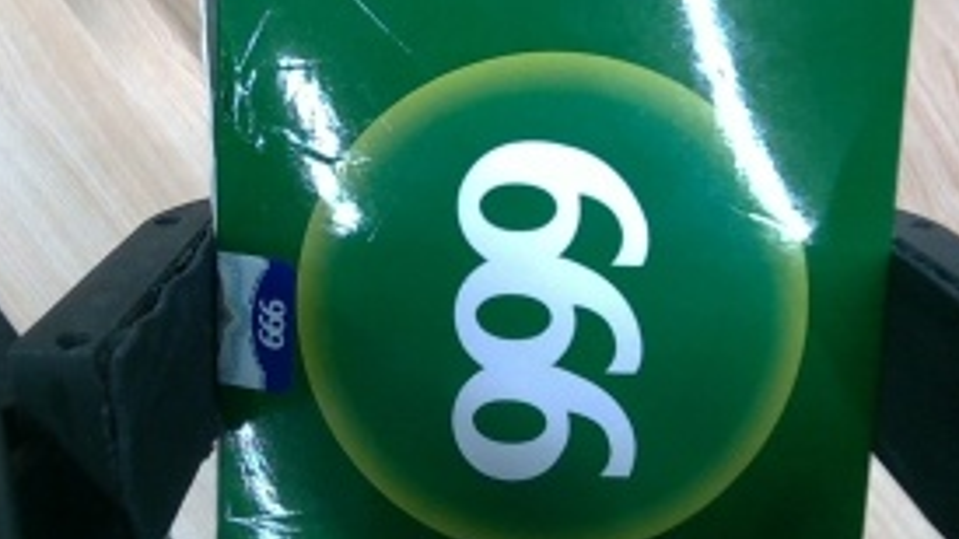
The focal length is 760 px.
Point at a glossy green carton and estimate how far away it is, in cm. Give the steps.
Pixel: (558, 92)
Edges: (253, 252), (887, 252)
Size in pixels = 887 − 253 = 634 px
True size ≈ 6.7 cm
Depth = focal length × true size / size in pixels = 760 × 6.7 / 634 = 8.0 cm
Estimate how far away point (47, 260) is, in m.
0.29
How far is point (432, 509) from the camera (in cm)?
8.3
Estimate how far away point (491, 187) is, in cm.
7.9
